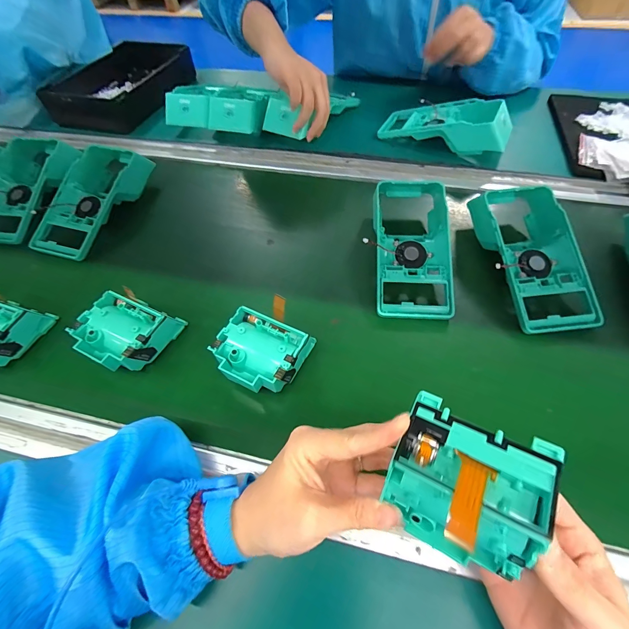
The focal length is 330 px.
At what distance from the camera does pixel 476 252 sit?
40.3 cm

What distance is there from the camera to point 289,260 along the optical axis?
41.5 centimetres

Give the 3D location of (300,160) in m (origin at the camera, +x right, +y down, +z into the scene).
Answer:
(-0.022, -0.242, 0.520)

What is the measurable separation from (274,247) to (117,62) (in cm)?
59.9

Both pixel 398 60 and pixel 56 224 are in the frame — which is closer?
pixel 56 224

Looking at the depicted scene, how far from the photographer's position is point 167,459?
0.778ft

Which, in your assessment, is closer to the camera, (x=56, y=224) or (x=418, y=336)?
(x=418, y=336)

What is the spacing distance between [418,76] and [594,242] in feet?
1.51

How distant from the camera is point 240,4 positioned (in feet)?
1.54

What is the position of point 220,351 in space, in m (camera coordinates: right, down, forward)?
(-0.086, 0.034, 0.299)

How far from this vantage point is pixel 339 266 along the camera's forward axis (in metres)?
0.41

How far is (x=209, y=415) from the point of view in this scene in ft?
1.02

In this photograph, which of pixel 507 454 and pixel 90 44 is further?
pixel 90 44

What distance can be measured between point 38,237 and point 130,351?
272mm

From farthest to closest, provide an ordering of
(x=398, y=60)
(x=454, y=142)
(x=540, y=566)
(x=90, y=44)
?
(x=90, y=44)
(x=398, y=60)
(x=454, y=142)
(x=540, y=566)

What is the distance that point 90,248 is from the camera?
42.9 cm

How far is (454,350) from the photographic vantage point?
1.102 ft

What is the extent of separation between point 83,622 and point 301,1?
84.8 centimetres

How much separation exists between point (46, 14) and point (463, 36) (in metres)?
0.77

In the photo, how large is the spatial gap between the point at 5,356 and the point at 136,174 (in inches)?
11.08

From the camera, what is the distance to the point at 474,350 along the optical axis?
1.097 feet

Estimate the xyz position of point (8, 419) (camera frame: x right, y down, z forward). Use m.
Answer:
(-0.282, 0.097, 0.304)

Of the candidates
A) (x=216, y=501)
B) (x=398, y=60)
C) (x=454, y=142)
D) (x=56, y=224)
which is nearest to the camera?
(x=216, y=501)
